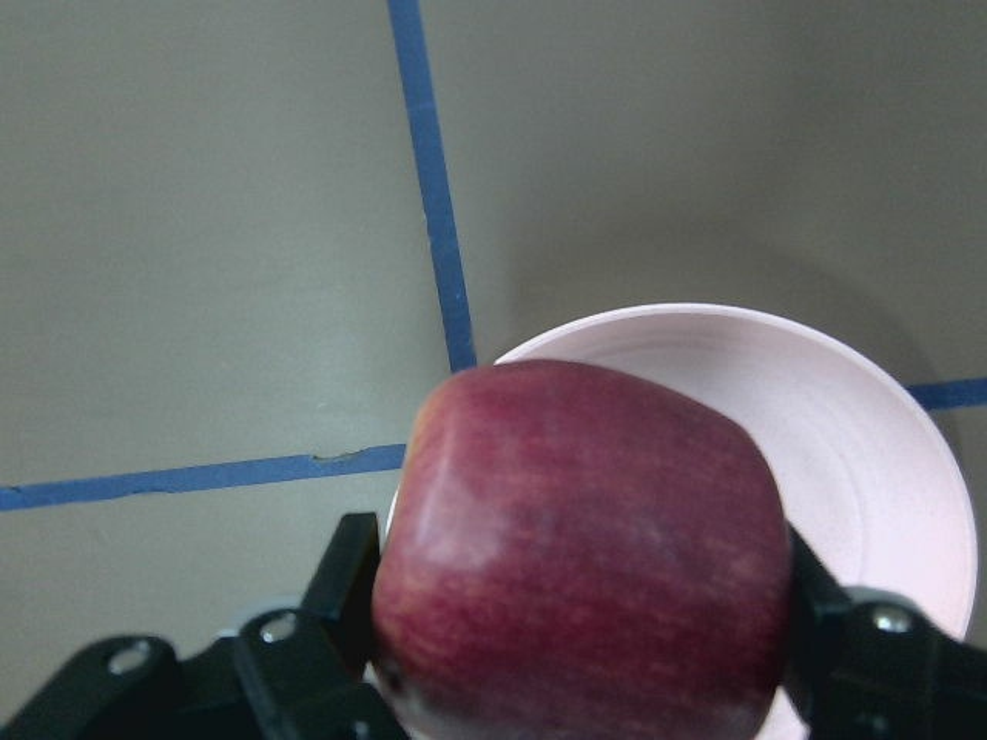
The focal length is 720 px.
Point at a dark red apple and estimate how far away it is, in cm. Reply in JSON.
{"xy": [583, 574], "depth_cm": 11.2}
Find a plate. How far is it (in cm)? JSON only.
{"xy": [872, 486], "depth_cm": 24.5}
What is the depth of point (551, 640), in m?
0.110
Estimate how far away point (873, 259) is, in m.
0.237
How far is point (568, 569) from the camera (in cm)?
11.2
